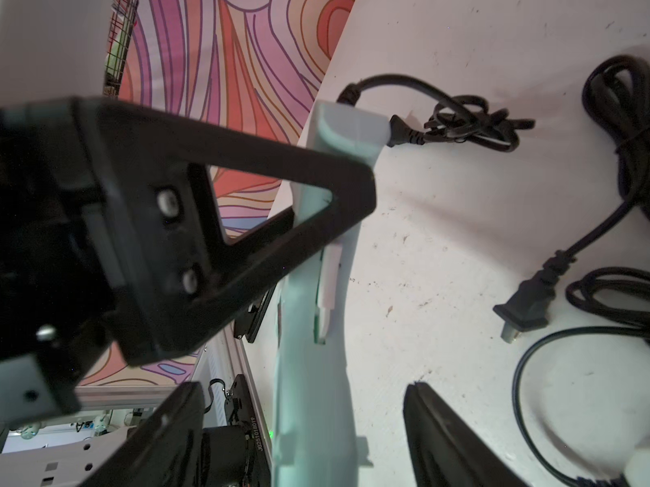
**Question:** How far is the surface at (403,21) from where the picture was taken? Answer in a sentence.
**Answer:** I'd say 34.0 centimetres.

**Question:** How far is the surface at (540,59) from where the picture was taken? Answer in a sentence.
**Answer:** I'd say 20.5 centimetres.

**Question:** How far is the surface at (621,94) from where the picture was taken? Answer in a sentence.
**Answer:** I'd say 16.1 centimetres.

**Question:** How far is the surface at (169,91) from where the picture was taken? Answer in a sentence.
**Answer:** I'd say 41.5 centimetres.

